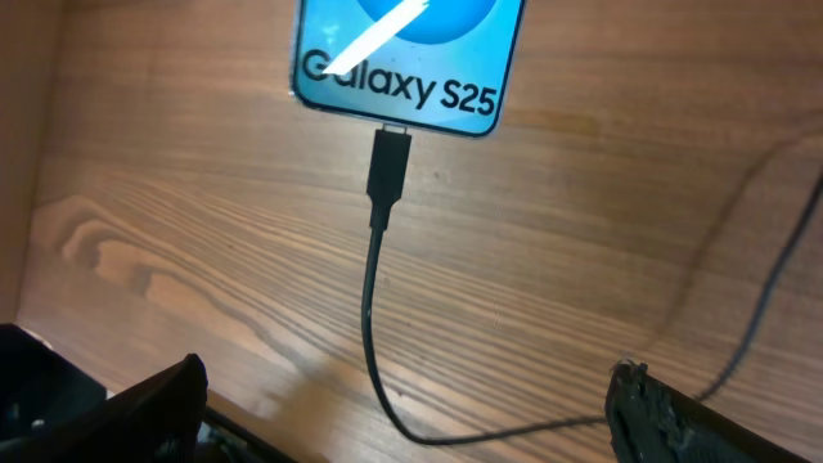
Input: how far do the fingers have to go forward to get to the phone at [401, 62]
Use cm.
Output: Still 6.8 centimeters.
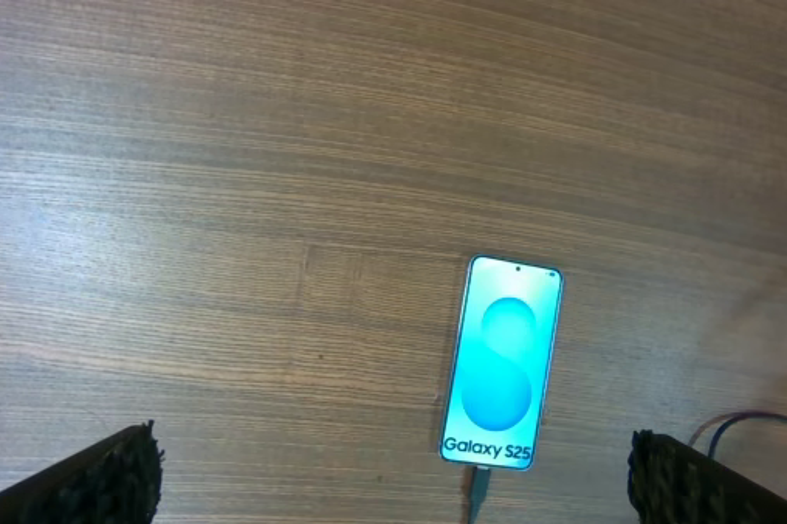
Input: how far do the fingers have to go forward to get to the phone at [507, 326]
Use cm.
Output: Still 23.5 centimeters.
